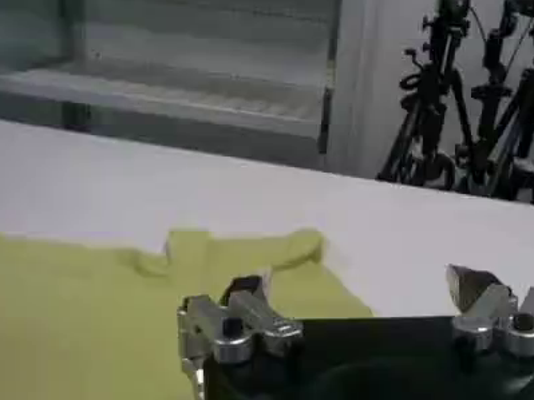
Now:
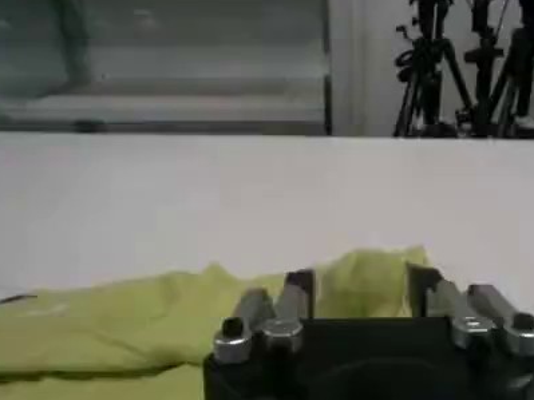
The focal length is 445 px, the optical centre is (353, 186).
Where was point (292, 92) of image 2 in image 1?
[290, 101]
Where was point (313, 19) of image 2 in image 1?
[323, 28]
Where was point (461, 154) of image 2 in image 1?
[455, 208]
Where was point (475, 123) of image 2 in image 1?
[474, 159]
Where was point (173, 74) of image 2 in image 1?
[170, 62]
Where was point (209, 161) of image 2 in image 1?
[186, 181]
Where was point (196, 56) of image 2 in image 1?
[196, 48]
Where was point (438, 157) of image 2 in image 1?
[432, 210]
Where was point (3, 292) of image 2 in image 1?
out of view
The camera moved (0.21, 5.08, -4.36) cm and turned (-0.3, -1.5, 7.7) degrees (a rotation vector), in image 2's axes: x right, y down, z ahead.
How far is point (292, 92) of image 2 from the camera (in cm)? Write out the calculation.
Match in image 1: (290, 101)
Lens distortion: small
With the camera's turn undone = (290, 101) rotated by (0.3, 1.5, -7.7) degrees = (291, 107)
Parallax in y = 107 - 92 = 15 px
Pixels from centre = 107 - 186 = -79 px
Depth = (focal length * move down - pixels from centre * move ahead) / parallax = (445 * 5.08 - (-79) * (-4.36)) / 15 = (2260.6 - 344.44) / 15 = 1916.16 / 15 = 127.7 cm
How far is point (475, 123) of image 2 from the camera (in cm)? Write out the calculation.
Match in image 1: (474, 159)
Lens distortion: small
With the camera's turn undone = (474, 159) rotated by (0.3, 1.5, -7.7) degrees = (482, 140)
Parallax in y = 140 - 123 = 17 px
Pixels from centre = 140 - 186 = -46 px
Depth = (focal length * move down - pixels from centre * move ahead) / parallax = (445 * 5.08 - (-46) * (-4.36)) / 17 = (2260.6 - 200.56) / 17 = 2060.04 / 17 = 121.2 cm
